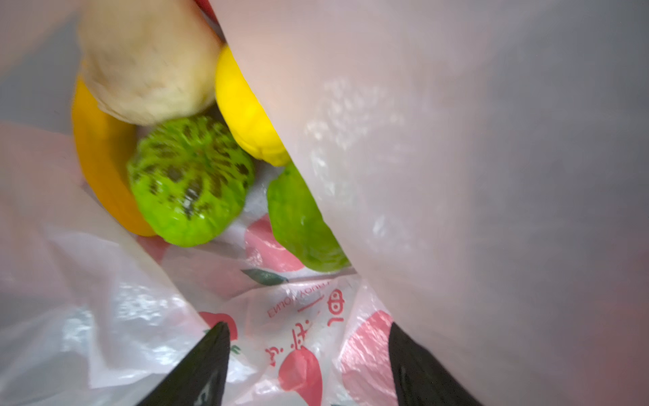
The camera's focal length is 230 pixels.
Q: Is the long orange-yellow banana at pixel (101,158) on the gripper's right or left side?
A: The long orange-yellow banana at pixel (101,158)? left.
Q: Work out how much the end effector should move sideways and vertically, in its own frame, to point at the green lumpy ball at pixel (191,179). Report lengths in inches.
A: The in-plane displacement from the gripper axis to the green lumpy ball at pixel (191,179) amounts to 2.4 inches to the left and 1.7 inches up.
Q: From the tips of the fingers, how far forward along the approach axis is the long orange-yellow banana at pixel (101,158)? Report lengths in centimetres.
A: The long orange-yellow banana at pixel (101,158): 9.1 centimetres.
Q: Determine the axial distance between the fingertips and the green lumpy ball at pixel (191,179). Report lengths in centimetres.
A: Estimated 5.1 centimetres.
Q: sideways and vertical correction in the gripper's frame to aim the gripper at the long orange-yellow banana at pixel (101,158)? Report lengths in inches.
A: Move the gripper 5.5 inches to the left and 1.7 inches up.
